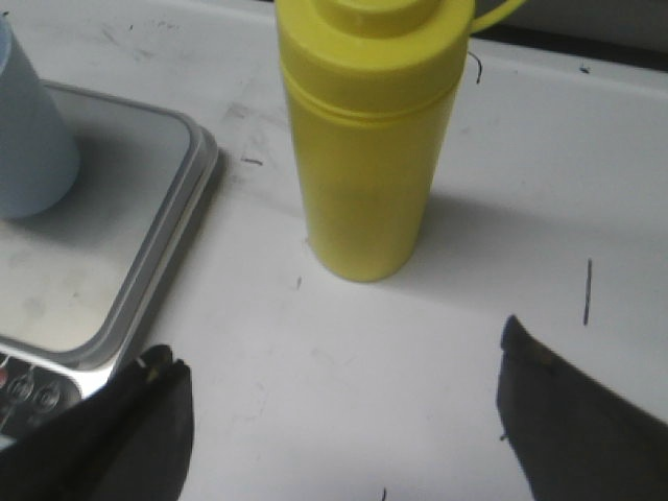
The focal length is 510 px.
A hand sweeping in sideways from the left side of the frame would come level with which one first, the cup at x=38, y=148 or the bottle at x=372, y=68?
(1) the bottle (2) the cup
(2) the cup
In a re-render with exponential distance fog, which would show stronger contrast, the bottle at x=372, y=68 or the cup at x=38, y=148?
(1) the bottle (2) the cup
(1) the bottle
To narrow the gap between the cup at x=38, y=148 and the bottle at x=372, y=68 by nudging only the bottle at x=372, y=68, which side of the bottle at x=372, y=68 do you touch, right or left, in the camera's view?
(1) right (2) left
(1) right
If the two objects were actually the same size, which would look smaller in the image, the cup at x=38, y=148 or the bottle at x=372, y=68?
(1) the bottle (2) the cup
(2) the cup
